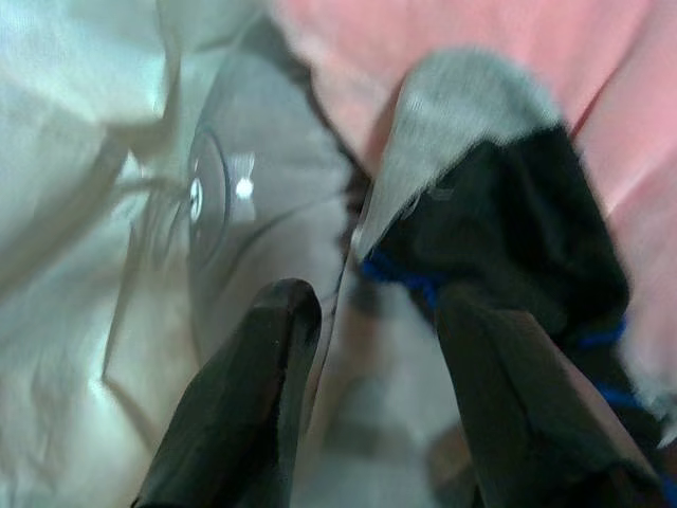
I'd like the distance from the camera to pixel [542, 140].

about 12.0 centimetres

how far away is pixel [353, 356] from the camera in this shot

about 15.6 centimetres

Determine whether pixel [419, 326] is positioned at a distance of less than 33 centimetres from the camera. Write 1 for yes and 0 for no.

1

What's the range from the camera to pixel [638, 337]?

about 12.3 centimetres

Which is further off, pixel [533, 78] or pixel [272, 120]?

pixel [272, 120]

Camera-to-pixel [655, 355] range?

about 12.0 centimetres

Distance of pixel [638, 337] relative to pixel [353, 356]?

about 8.9 centimetres

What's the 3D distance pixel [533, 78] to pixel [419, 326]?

about 8.4 centimetres

